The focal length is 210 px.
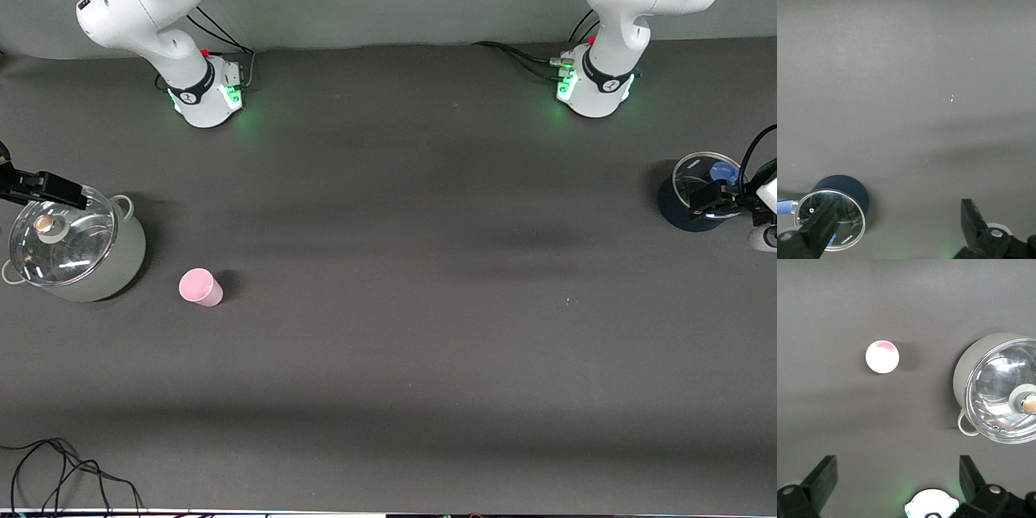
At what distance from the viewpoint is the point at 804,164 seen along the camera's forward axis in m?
0.573

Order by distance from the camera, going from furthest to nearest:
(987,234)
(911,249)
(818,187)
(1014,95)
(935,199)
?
1. (911,249)
2. (935,199)
3. (818,187)
4. (1014,95)
5. (987,234)

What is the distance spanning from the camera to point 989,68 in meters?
0.496

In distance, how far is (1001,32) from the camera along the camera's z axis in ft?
1.560

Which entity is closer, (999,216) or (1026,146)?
(1026,146)

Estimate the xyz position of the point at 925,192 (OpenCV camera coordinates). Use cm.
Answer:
(5.2, 17.5, 58.5)

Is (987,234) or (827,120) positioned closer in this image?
(987,234)

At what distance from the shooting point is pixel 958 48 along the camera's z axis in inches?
19.18

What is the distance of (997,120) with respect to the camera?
0.528 m

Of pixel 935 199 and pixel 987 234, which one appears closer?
pixel 987 234

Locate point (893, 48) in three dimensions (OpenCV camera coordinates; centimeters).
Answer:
(-3.0, -18.6, 49.1)

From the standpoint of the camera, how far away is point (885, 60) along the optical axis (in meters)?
0.498

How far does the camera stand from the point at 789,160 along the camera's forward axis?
1.871 feet

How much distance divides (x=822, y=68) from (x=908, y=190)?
1.245 feet

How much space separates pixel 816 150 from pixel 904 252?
1.311ft

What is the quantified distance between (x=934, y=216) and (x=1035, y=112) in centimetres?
38.5

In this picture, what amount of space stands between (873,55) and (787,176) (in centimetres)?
39.6

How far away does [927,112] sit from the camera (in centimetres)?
52.7

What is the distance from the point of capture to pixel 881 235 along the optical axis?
2.051 feet

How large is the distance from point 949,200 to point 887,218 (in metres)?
0.184

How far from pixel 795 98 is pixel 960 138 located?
1.388 ft

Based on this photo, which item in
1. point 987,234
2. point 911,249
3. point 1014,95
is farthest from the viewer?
point 911,249

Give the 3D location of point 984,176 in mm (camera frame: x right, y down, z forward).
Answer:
(212, 128, 568)
